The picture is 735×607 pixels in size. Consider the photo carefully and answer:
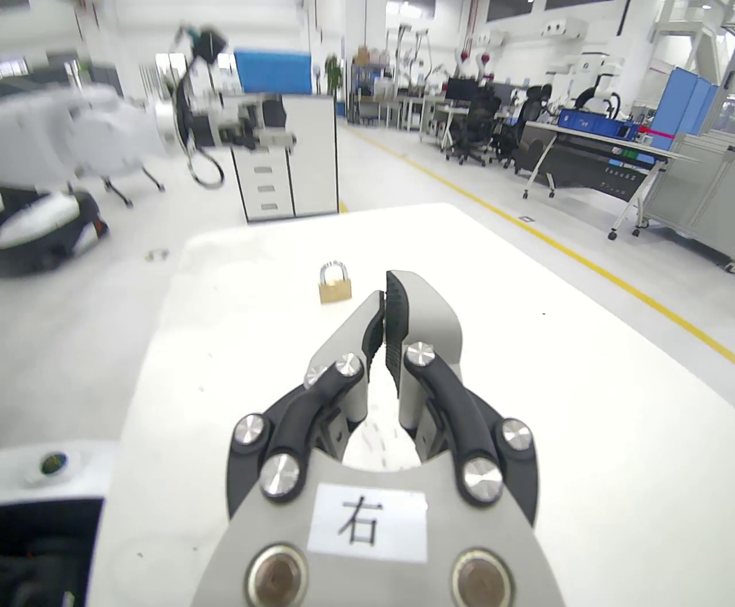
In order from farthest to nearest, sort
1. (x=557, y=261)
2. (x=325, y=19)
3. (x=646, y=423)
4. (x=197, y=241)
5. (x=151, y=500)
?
(x=325, y=19), (x=557, y=261), (x=197, y=241), (x=646, y=423), (x=151, y=500)

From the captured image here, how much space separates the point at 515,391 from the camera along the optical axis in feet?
0.910

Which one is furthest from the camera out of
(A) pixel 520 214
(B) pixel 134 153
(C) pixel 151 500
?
(A) pixel 520 214

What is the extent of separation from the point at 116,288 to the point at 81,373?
63.5 centimetres

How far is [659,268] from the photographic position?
6.078ft

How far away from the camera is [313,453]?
6.4cm

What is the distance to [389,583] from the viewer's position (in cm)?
4.2

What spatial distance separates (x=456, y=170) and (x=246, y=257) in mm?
4161

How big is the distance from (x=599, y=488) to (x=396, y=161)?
465.9 centimetres

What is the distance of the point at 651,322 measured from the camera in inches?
55.72

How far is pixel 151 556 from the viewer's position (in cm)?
17.0

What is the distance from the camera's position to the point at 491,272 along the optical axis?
0.458 meters

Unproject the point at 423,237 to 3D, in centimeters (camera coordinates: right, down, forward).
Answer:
(10.8, -10.0, 56.1)

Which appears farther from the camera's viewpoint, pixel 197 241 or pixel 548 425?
pixel 197 241

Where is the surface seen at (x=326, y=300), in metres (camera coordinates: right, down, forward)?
(-0.061, 0.019, 0.389)

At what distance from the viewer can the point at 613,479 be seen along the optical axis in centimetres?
20.8

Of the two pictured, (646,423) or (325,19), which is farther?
(325,19)

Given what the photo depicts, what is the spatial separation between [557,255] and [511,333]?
2082 mm

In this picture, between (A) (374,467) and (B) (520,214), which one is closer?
(A) (374,467)

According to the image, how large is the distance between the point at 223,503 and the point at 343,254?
15.19 inches

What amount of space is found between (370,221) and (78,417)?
124.3 centimetres

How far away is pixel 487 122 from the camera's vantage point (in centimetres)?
424.3

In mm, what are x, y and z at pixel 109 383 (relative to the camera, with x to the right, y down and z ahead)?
(-1043, 389, 1019)
